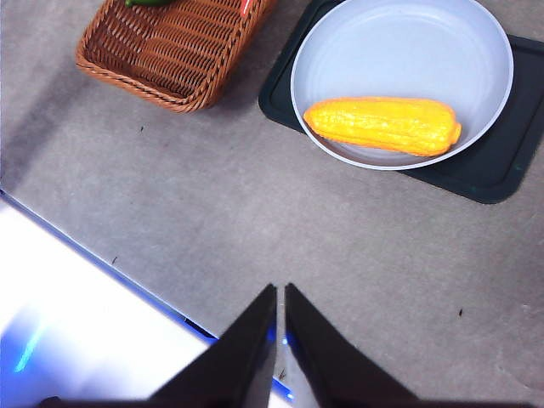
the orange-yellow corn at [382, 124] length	14.0 centimeters.
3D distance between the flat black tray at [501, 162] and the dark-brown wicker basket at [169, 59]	38.1 centimeters.
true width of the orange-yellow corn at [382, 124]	4.5 centimeters.
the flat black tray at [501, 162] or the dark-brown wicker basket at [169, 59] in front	The flat black tray.
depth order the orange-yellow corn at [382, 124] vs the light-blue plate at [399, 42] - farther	The light-blue plate.
